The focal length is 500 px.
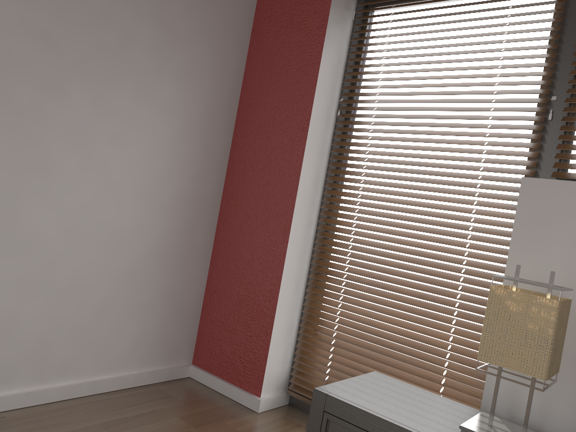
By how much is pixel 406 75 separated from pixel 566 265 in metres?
1.18

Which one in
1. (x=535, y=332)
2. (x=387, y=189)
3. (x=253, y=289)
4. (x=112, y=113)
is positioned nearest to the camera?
(x=535, y=332)

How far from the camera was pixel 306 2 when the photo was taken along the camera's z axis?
246cm

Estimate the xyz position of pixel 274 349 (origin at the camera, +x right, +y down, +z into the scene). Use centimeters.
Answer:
(-7, 64, 239)

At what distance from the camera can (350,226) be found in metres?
2.36

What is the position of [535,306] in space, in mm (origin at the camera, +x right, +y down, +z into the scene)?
(656, 240, 1320)

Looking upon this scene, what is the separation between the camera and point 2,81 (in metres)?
1.77

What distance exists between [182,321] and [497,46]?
1.96 metres

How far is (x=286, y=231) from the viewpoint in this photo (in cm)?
238

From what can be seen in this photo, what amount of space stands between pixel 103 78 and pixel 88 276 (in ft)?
2.74

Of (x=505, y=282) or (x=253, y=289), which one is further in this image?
(x=253, y=289)

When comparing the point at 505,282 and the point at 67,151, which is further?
the point at 67,151

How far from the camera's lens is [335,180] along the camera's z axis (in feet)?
7.98

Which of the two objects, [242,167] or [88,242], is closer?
[88,242]

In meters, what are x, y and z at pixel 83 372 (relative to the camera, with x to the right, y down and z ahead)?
(-0.89, 0.69, 2.18)

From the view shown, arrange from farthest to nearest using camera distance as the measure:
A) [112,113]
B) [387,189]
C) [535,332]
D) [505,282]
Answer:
[387,189] → [112,113] → [505,282] → [535,332]

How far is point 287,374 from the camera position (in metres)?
2.51

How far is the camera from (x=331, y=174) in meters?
2.51

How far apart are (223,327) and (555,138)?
1734 millimetres

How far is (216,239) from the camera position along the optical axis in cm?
266

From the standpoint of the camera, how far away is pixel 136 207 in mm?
2275

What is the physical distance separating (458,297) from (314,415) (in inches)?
34.6

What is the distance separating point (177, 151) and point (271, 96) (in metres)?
0.55
